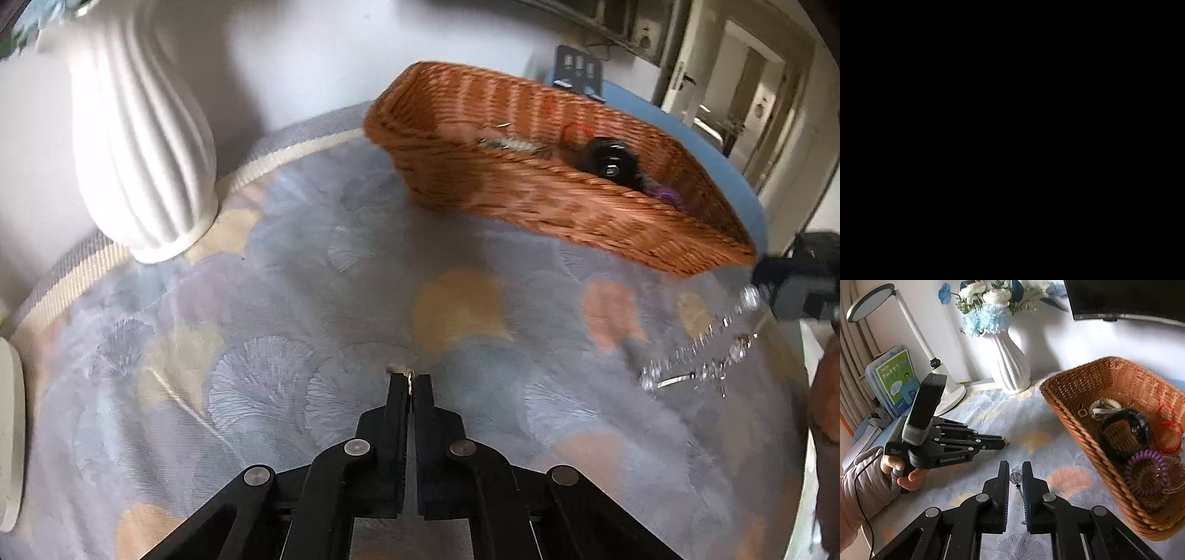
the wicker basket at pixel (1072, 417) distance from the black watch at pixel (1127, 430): 3.6in
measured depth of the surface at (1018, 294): 10.4in
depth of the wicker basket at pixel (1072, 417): 7.6in
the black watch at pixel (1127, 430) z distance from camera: 7.6in
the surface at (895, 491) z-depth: 8.7in
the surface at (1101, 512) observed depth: 2.5in
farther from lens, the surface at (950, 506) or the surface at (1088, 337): The surface at (1088, 337)
